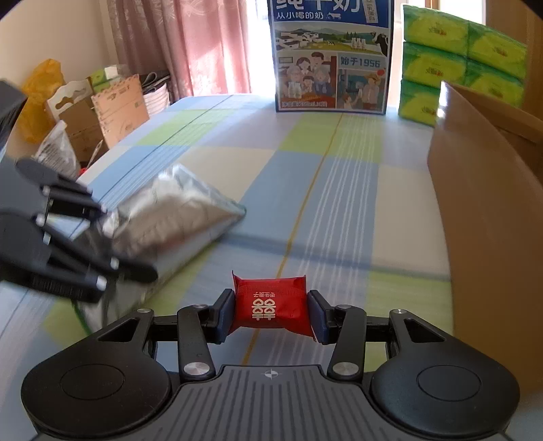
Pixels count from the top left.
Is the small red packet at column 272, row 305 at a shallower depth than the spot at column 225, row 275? Yep
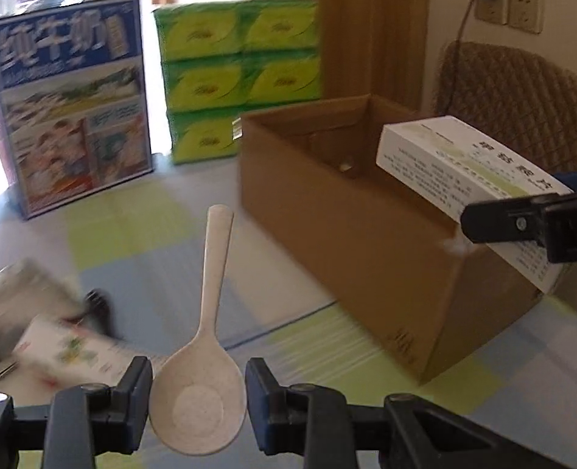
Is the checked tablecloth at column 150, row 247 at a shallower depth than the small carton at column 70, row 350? Nope
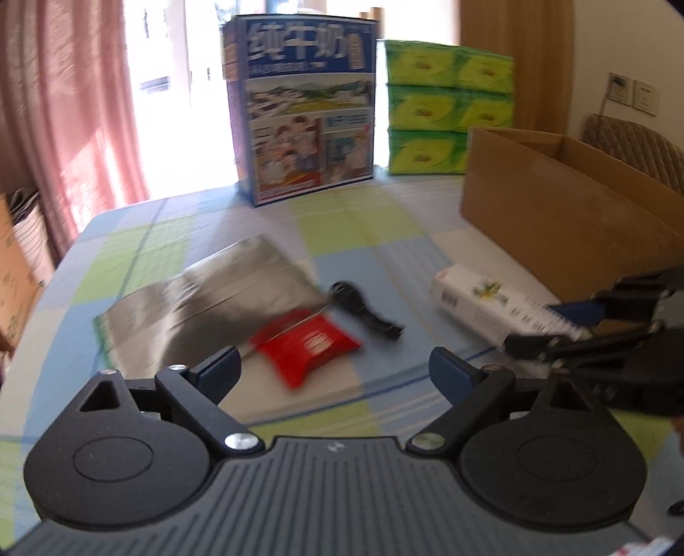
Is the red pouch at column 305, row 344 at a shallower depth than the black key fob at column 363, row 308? Yep
